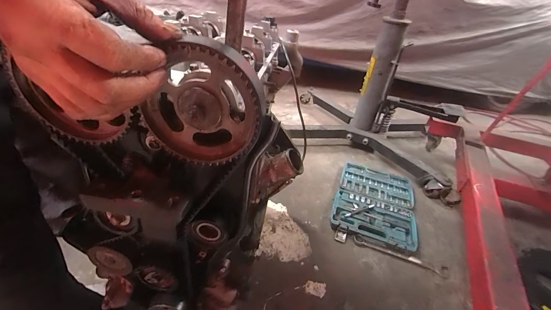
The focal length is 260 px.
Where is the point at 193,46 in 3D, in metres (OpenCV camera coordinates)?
(-0.065, -0.086, 0.204)

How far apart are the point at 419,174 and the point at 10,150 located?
1232mm

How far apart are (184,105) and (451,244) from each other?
1.024 m

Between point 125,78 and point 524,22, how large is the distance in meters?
2.707

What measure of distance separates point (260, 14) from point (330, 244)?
1392 millimetres

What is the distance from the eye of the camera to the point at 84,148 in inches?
11.22

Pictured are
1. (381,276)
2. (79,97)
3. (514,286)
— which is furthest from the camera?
(381,276)

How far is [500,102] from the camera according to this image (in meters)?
2.036

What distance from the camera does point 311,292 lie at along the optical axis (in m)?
0.691

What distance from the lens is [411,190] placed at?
3.529ft

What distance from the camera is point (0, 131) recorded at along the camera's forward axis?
0.293 metres

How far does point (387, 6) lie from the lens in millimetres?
1449

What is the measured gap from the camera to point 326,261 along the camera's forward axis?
0.772 meters

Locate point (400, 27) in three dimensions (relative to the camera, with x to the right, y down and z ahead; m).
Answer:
(0.491, -0.498, 1.011)

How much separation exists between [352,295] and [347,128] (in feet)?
2.877

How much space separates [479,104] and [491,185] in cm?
176.0

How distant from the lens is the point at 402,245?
2.737 ft

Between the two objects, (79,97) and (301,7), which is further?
(301,7)

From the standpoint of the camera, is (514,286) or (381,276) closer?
(514,286)

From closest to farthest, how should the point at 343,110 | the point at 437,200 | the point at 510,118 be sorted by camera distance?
the point at 437,200, the point at 343,110, the point at 510,118

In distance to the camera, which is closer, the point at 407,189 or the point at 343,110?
the point at 407,189

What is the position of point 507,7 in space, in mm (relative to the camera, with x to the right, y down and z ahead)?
(1512, -961, 1682)

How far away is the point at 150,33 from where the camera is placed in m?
0.200
